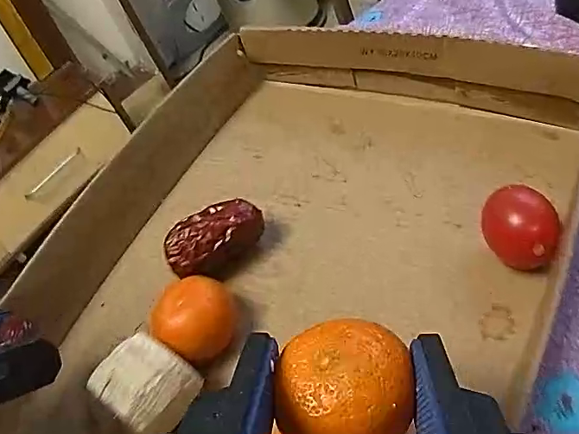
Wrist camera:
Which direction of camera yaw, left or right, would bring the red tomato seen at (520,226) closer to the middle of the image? right
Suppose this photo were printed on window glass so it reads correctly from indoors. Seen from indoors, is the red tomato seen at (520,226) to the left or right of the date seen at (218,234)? right
